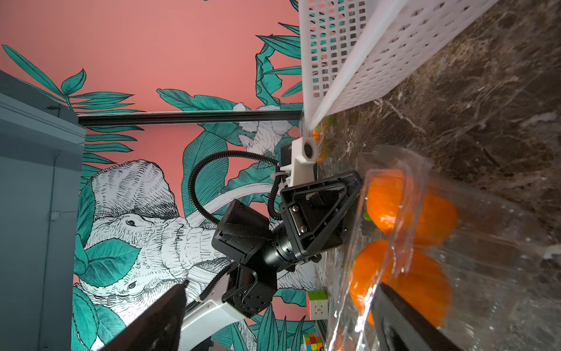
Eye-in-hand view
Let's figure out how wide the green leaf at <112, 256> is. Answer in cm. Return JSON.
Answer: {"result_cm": 17.6}
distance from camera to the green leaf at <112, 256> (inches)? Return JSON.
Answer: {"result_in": 30.5}
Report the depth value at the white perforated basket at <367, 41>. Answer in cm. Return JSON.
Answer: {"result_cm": 10.9}
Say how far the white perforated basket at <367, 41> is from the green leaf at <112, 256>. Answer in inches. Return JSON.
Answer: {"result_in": 40.6}
